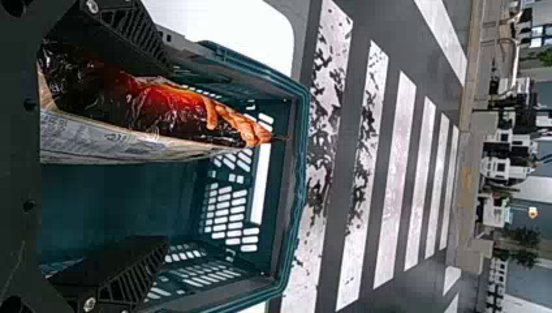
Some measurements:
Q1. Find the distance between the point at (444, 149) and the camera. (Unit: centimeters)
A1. Its depth is about 456.6 cm.

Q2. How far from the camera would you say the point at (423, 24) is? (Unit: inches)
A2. About 131.7 in from the camera.

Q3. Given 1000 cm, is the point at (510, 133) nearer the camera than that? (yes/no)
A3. yes

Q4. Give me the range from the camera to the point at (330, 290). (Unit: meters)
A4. Maybe 2.181 m.

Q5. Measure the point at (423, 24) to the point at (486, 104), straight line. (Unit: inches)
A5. Approximately 130.7 in.

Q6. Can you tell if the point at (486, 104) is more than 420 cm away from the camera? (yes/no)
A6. yes

